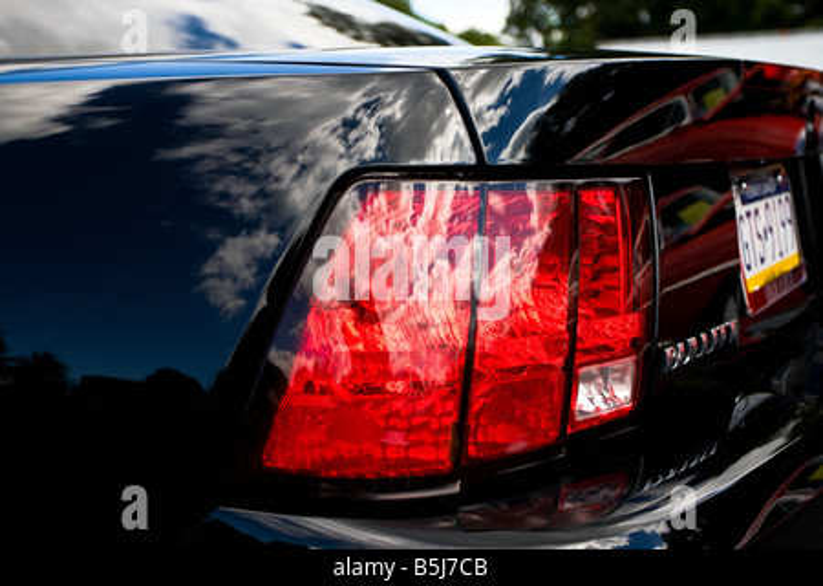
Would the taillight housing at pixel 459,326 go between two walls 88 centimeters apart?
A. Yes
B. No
A. Yes

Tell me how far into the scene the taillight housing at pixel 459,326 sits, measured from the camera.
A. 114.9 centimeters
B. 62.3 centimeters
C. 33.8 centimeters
A. 114.9 centimeters

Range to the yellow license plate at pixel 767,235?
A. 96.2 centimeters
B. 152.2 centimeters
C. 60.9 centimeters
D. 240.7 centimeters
B. 152.2 centimeters

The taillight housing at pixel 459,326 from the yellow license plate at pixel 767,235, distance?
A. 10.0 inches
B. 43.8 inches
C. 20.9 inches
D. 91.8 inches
C. 20.9 inches

